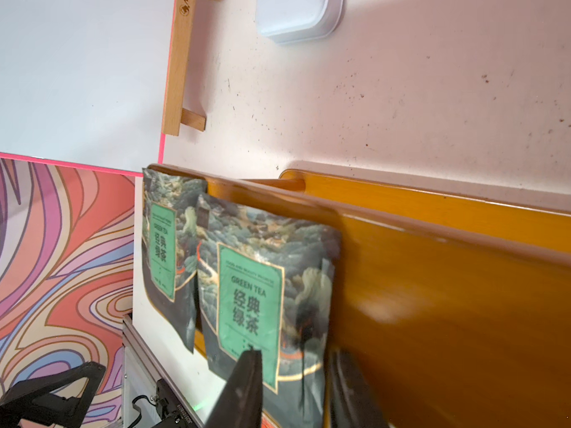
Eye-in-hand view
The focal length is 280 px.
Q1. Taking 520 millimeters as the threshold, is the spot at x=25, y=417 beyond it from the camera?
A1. No

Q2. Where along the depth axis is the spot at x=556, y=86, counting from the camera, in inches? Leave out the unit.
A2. 6.0

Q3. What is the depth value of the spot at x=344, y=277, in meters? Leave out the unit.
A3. 0.094

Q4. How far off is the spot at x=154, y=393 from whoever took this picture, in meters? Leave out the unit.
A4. 0.590

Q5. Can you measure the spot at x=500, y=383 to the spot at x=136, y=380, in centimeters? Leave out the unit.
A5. 78.1

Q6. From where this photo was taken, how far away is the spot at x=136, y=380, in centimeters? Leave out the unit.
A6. 66.9

